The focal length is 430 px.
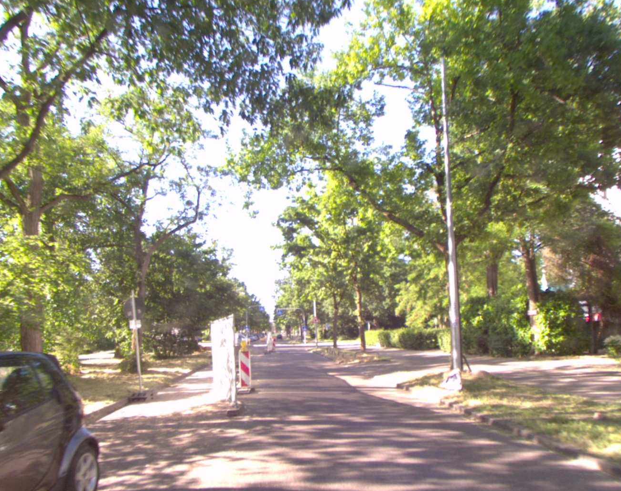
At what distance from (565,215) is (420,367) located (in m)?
7.62

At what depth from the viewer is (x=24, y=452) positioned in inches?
121

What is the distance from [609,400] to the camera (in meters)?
8.85

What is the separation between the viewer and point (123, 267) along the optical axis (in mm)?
29348

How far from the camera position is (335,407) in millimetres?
9512

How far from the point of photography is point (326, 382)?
1471 centimetres

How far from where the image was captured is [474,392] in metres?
10.3

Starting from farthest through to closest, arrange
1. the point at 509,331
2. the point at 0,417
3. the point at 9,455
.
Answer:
1. the point at 509,331
2. the point at 0,417
3. the point at 9,455

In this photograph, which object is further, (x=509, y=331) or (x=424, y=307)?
(x=424, y=307)

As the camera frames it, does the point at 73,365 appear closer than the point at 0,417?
No

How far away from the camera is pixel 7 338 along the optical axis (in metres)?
8.28

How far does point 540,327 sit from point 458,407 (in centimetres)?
1053

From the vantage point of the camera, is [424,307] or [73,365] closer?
[73,365]

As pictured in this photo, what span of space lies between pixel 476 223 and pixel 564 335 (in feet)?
30.6

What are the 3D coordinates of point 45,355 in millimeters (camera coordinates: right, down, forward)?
(-8916, 3633, 13915)

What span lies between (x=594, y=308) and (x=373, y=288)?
906 inches

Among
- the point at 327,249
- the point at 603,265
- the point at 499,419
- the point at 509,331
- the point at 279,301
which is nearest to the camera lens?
the point at 499,419

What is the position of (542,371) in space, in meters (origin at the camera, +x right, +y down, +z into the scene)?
(7.80, 4.20, 14.24)

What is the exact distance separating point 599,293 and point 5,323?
18749 mm

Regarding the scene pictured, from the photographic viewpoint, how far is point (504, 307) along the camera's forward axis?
19377 mm

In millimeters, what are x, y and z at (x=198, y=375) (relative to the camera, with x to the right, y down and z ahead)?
(-5112, 5809, 18792)

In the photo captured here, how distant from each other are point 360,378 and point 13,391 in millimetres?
13532

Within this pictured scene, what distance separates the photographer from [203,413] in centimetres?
902
